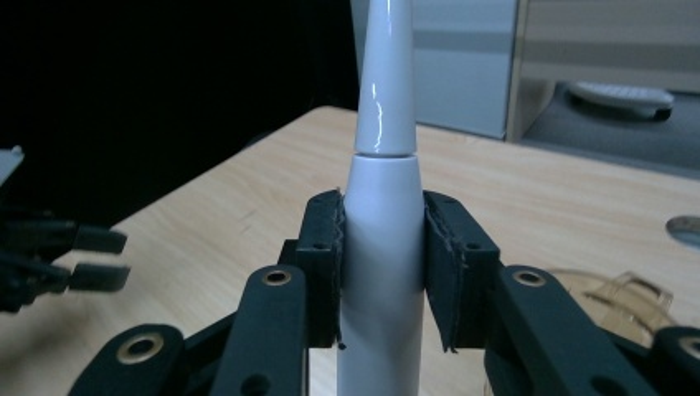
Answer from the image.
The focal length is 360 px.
From where this photo was taken, how far away is the point at (x=647, y=215)? In cm, please. Number only.
33.5
Is the point at (x=106, y=104) or is the point at (x=357, y=233) the farther one from the camera?
point at (x=106, y=104)
Tell me the distance between the camera and the point at (x=156, y=185). In cm, please. Number only.
116.4
